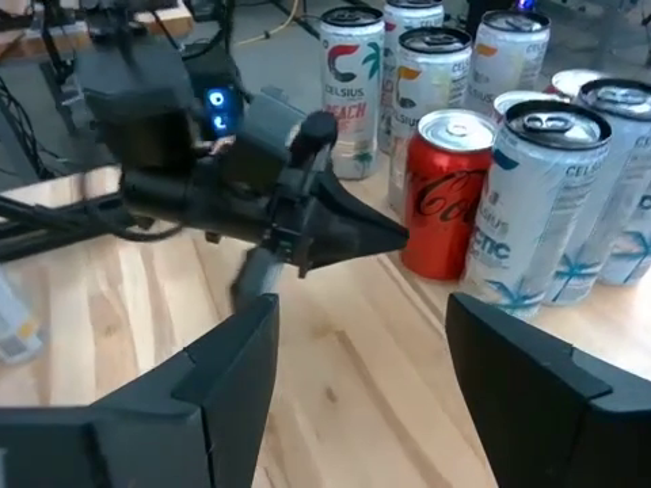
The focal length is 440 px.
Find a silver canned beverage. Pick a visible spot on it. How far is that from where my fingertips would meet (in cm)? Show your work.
Where the fingertips would meet: at (373, 316), depth ~ 10.9 cm
Silver canned beverage: at (353, 26), depth ~ 36.4 cm
Ahead = object depth - fingertip depth = 36.4 - 10.9 = 25.5 cm
Right of the fingertips ~ 0.8 cm
Down from the fingertips ~ -19.7 cm
Straight-line distance = sqrt(ahead**2 + right**2 + down**2) = sqrt(25.5**2 + 0.8**2 + (-19.7)**2) = 32.2 cm
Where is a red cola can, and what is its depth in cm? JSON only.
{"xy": [452, 140], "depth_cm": 28.3}
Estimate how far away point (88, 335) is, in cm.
50.4
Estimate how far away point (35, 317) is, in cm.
48.8
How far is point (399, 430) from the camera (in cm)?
41.5
